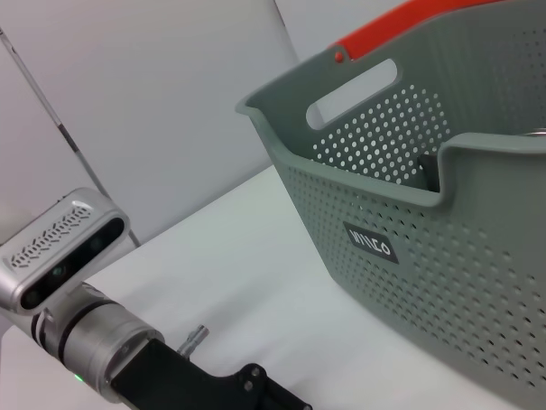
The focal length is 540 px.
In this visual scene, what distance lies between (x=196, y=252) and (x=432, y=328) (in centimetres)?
43.1

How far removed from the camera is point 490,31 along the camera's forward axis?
0.508m

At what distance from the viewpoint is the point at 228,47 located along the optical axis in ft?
2.822

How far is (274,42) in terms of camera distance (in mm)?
890

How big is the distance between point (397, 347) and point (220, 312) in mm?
217

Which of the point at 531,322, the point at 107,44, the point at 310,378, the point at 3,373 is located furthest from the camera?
the point at 107,44

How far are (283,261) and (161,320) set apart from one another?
0.154 m

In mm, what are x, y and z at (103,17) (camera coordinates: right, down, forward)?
(-238, -264, 779)

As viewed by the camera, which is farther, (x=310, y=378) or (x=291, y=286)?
(x=291, y=286)

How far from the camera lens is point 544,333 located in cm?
26.2

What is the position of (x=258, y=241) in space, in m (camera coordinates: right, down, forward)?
(-0.018, 0.046, 0.684)

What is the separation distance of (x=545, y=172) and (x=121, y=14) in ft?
2.342

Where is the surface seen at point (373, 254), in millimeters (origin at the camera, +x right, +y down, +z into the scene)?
(69, 34, 375)

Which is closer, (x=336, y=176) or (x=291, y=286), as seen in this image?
(x=336, y=176)

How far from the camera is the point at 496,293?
27.5 cm

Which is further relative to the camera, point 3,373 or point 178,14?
point 178,14

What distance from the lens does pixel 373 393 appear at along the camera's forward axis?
394 mm

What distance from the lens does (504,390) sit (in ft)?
1.079

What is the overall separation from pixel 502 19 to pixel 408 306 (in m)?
0.289

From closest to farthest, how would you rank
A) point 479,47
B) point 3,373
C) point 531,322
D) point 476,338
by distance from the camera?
point 531,322 → point 476,338 → point 479,47 → point 3,373

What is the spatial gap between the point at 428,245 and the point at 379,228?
0.146 feet

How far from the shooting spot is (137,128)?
0.837m

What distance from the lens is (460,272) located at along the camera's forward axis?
0.290 m
